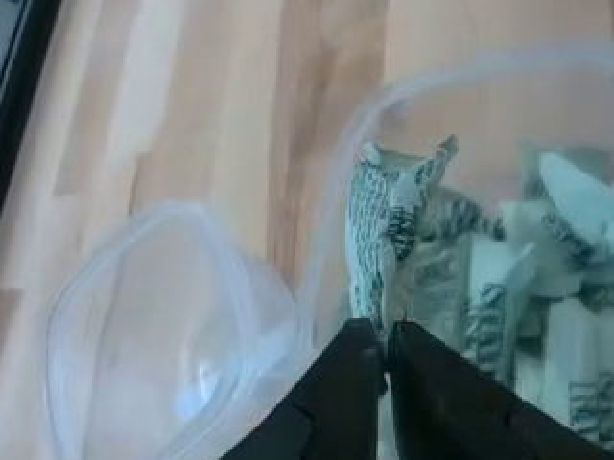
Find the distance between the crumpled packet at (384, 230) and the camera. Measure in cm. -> Close to 11.4 centimetres.
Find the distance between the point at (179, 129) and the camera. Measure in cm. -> Close to 31.5 centimetres.
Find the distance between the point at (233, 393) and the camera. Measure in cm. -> Close to 23.7 centimetres.
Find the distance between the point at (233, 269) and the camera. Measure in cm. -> Close to 26.1 centimetres.
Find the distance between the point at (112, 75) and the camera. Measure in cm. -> Close to 37.0 centimetres.
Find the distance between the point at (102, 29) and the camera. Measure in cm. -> Close to 39.6 centimetres.
